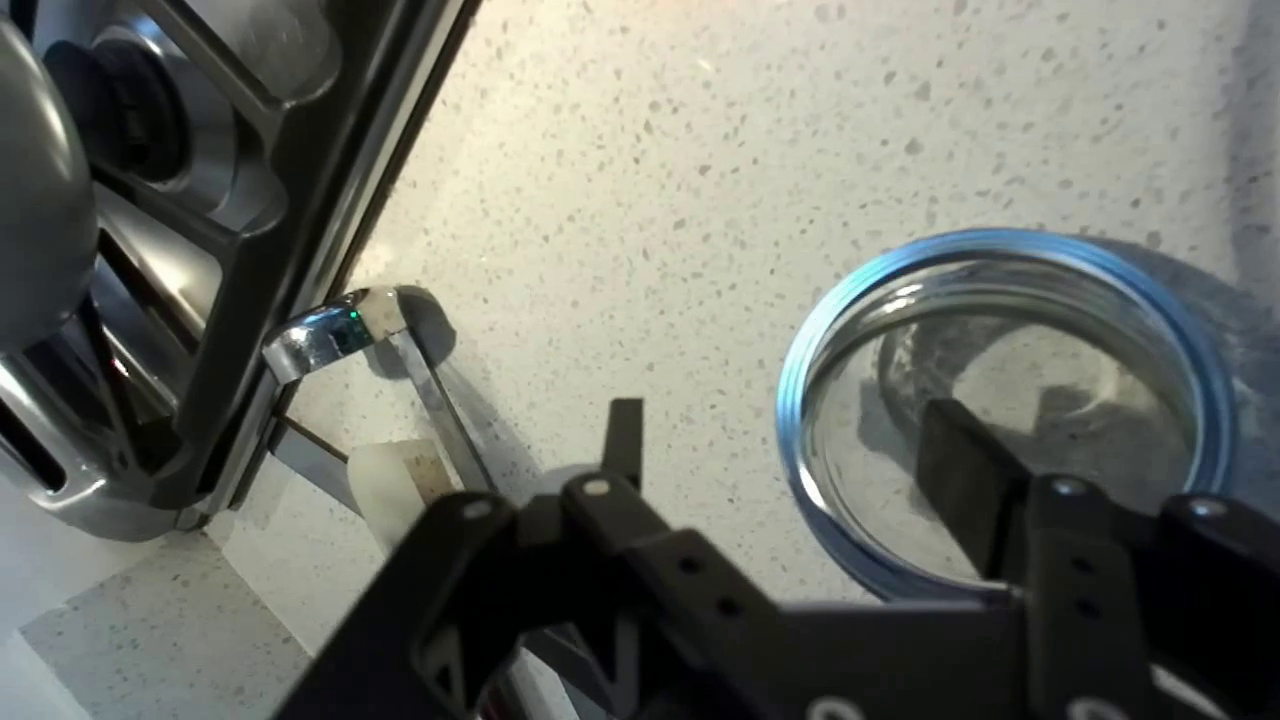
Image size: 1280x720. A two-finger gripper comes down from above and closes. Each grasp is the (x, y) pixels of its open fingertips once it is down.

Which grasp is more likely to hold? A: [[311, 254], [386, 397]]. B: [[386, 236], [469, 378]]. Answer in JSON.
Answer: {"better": "A", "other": "misses"}

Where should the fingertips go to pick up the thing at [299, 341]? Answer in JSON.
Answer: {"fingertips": [[329, 274], [382, 371]]}

